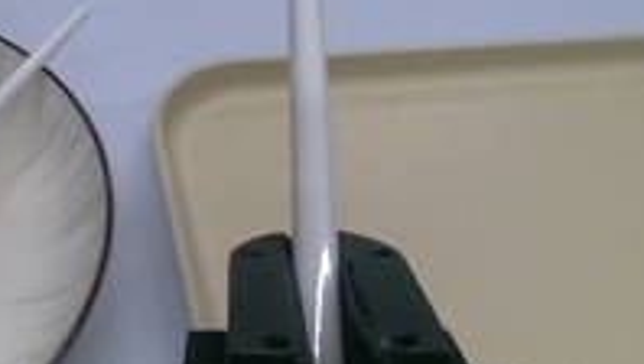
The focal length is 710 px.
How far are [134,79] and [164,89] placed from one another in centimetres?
2.7

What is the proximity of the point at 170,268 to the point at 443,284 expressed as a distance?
0.267 ft

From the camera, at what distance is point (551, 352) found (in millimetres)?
204

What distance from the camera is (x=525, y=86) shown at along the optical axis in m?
0.292

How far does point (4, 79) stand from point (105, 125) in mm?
39

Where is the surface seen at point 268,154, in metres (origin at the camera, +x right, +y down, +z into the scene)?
(-0.019, -0.009, 0.238)

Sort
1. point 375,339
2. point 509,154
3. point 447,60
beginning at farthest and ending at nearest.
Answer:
point 447,60, point 509,154, point 375,339

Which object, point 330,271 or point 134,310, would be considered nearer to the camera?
point 330,271

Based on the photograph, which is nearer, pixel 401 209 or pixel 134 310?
pixel 134 310

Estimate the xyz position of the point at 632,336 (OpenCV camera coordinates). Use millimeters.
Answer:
(90, 46, 215)

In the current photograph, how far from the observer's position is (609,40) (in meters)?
0.307

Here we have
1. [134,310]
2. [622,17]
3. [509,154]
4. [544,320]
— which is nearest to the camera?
[134,310]

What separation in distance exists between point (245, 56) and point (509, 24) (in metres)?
0.130

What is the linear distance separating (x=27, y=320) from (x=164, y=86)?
0.096 metres

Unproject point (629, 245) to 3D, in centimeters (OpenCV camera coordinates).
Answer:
(9.9, 2.1, 24.1)

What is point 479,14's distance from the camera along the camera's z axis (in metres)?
0.327

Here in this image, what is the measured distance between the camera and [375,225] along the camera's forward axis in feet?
0.740

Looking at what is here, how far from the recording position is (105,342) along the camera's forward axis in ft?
0.593

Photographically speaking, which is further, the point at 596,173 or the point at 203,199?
the point at 596,173

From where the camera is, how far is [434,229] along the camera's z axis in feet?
0.754

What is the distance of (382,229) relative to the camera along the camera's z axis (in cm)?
22.5

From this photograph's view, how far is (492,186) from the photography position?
249 millimetres

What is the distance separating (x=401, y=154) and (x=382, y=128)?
1.3 centimetres
